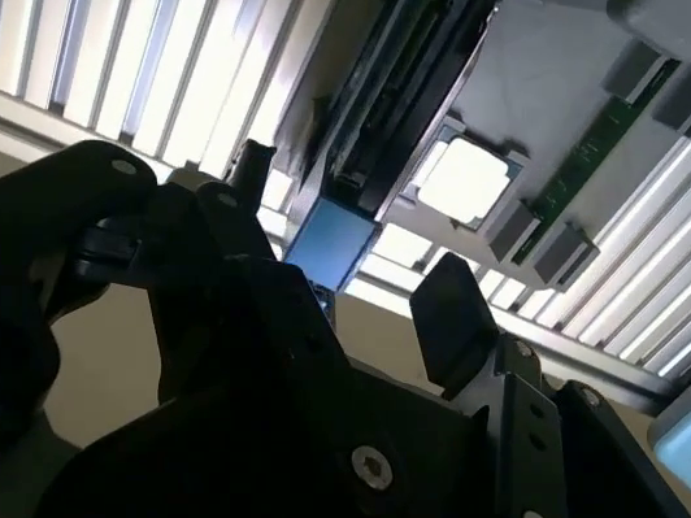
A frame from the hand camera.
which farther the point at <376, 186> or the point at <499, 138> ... the point at <499, 138>
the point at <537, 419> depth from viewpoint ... 9 centimeters
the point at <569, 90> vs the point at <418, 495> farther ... the point at <569, 90>
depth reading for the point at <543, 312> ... 37 centimeters
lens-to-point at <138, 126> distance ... 30 centimeters
